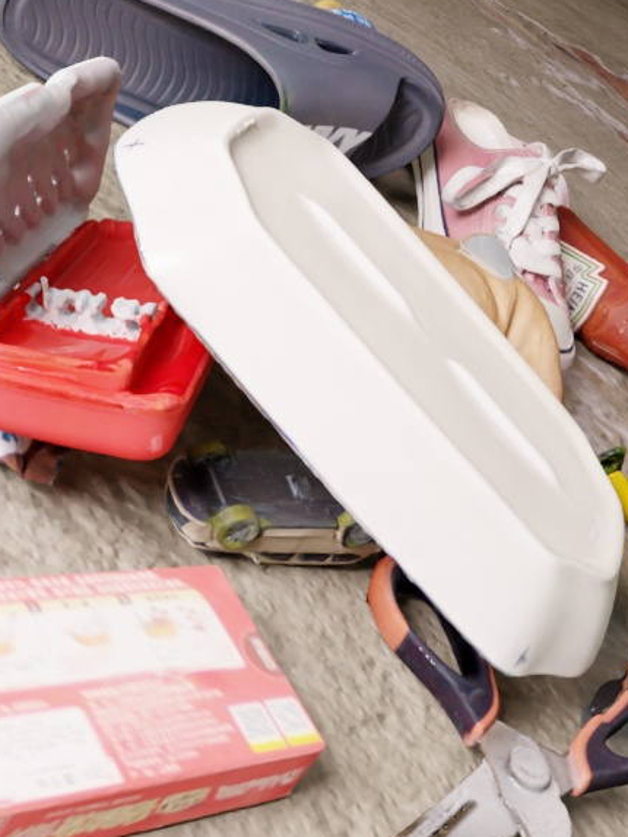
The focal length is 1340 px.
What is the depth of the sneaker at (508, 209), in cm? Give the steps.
Opposite edges: (450, 100), (564, 368)
True size across the line of sight ≈ 17.9 cm
Apparent size = √((564 - 450)² + (368 - 100)²) = 291 px
Distance from the camera = focal length · true size / apparent size = 1340 · 17.9 / 291 = 82.4 cm
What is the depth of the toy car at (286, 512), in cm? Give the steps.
Opposite edges: (168, 517), (371, 538)
True size across the line of sight ≈ 7.6 cm
Apparent size = √((371 - 168)² + (538 - 517)²) = 204 px
Distance from the camera = focal length · true size / apparent size = 1340 · 7.6 / 204 = 49.9 cm
